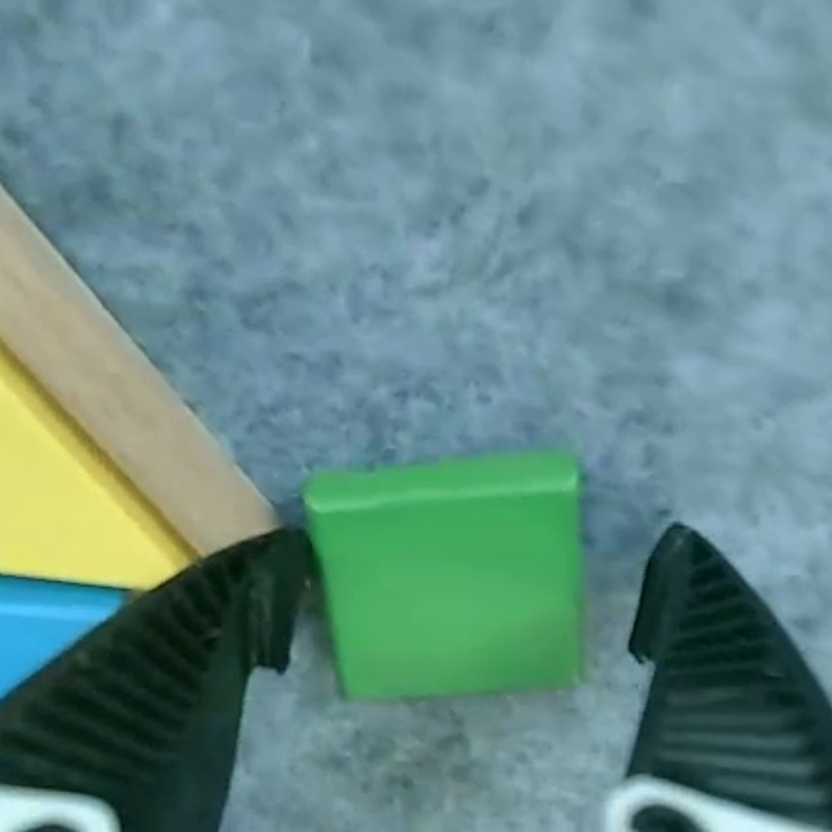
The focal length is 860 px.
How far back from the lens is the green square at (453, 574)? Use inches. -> About 4.6 inches.
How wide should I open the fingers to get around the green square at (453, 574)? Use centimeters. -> roughly 3.4 centimeters
